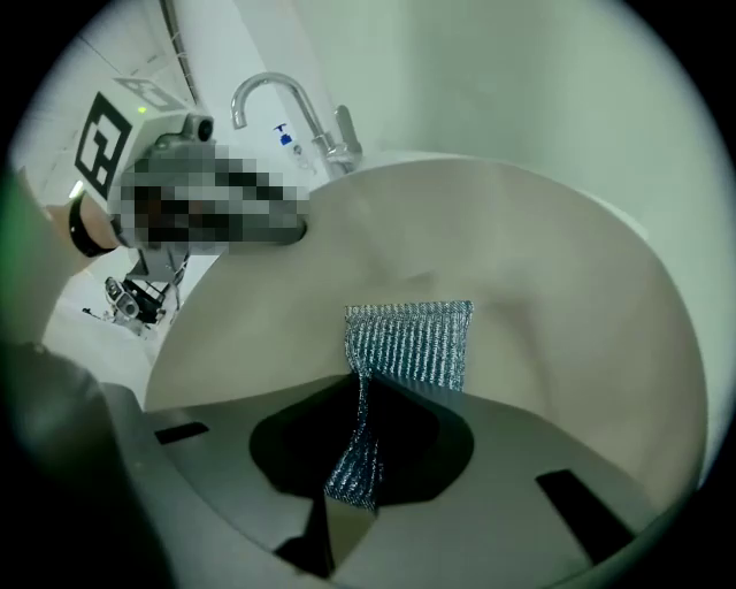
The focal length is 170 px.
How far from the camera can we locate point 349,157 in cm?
27.2

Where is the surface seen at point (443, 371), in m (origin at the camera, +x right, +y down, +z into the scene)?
(0.051, 0.054, 0.108)

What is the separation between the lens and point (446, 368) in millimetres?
108

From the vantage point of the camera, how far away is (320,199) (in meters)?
0.135

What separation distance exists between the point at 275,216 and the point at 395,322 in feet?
0.376

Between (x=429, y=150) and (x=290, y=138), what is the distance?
1.163 feet

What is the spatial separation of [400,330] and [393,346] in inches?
0.48

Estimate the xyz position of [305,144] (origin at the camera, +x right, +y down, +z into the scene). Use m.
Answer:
(-0.173, -0.405, 0.375)

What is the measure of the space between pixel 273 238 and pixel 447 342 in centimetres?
15.1

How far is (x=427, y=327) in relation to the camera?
117 millimetres

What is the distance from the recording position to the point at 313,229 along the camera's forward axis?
5.40 inches

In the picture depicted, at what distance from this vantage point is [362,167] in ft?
0.998

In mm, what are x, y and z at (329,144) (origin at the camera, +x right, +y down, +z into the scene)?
(-78, -295, 280)

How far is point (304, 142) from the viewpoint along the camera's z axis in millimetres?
369

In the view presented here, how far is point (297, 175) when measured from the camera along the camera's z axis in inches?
16.67

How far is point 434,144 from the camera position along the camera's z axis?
30.0 cm
